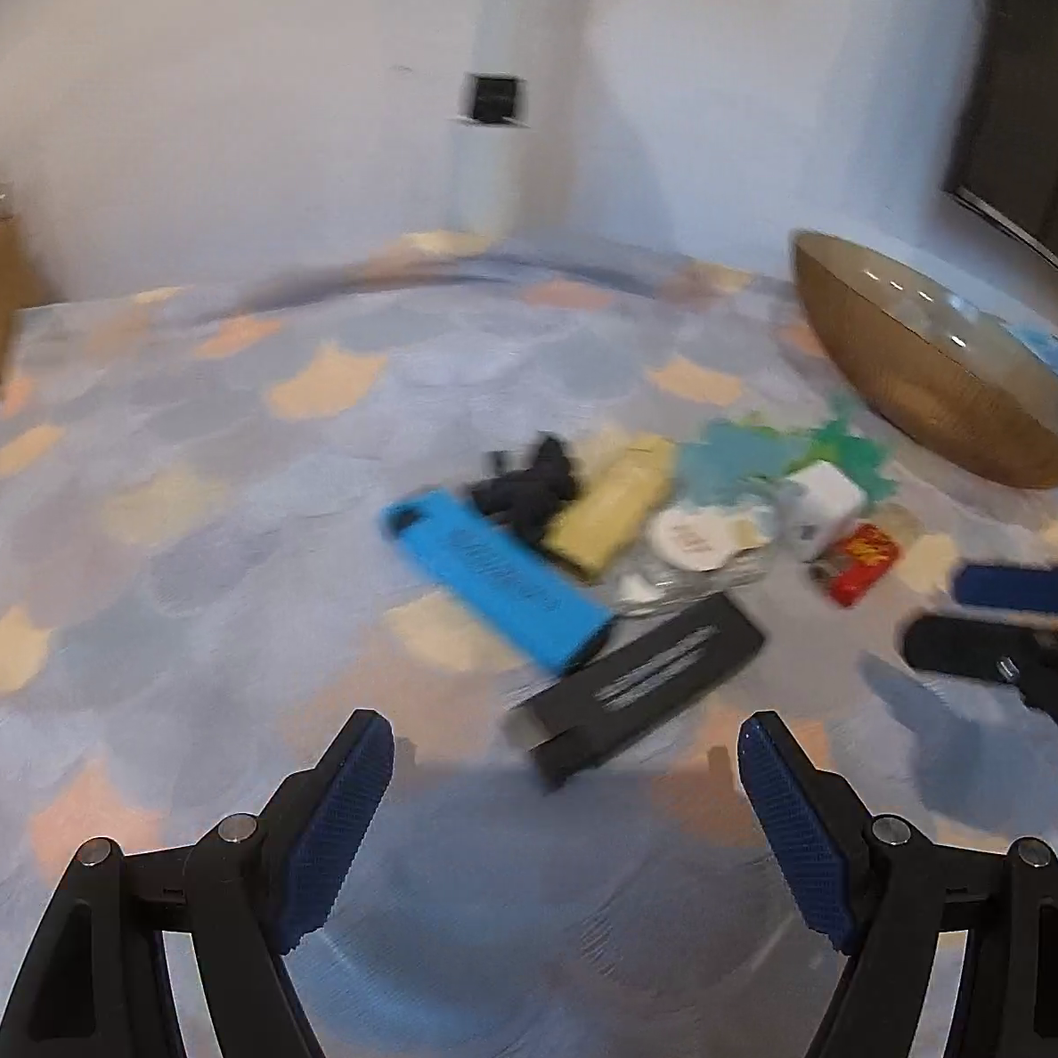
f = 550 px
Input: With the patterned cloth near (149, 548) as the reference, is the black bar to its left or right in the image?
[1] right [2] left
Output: [1]
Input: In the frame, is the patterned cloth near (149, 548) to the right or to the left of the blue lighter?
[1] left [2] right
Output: [1]
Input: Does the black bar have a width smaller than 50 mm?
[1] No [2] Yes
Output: [2]
